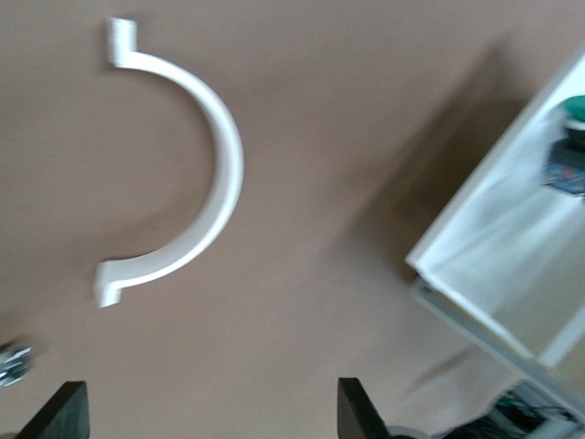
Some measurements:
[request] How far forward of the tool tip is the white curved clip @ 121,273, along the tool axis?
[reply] 149 millimeters
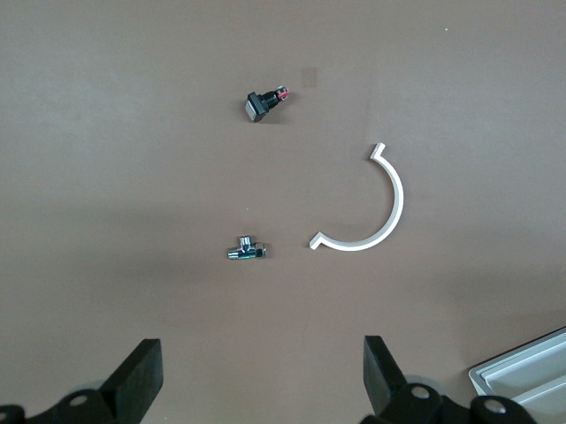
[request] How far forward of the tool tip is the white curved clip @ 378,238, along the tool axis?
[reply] 374 millimeters
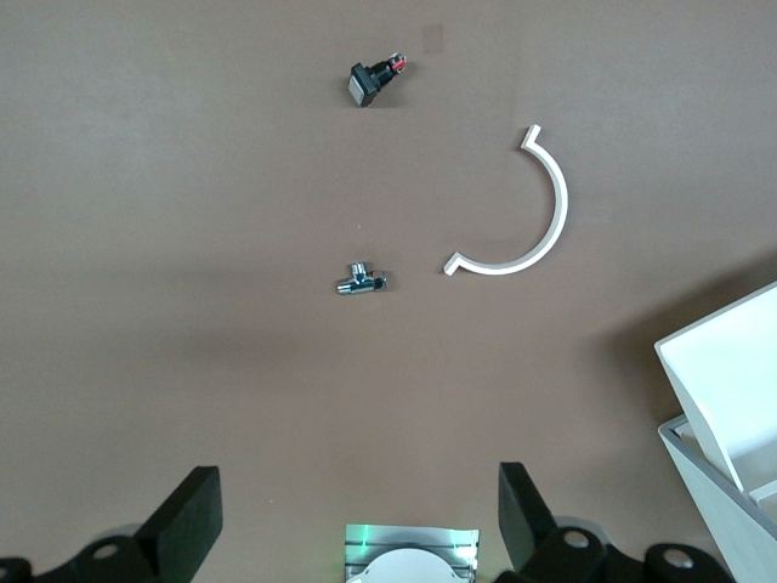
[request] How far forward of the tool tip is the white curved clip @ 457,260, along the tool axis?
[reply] 400 millimeters
